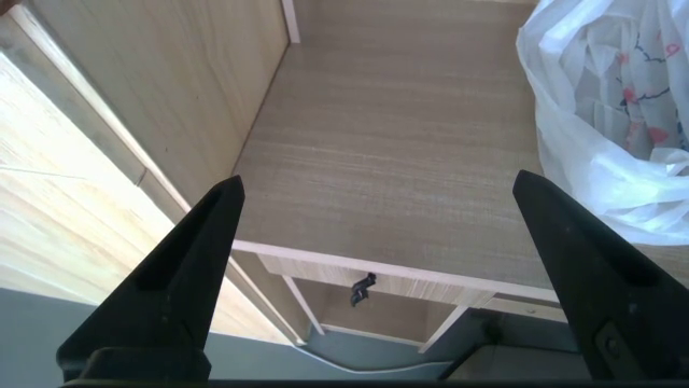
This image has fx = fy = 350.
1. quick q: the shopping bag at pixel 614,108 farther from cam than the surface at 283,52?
No
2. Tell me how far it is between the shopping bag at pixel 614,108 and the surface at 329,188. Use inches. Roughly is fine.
Roughly 14 inches
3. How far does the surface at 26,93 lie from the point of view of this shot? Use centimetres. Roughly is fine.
Roughly 19 centimetres
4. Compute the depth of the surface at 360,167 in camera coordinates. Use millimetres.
Roughly 400 millimetres
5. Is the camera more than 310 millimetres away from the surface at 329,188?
Yes
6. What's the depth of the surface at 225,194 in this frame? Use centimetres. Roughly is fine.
Roughly 11 centimetres
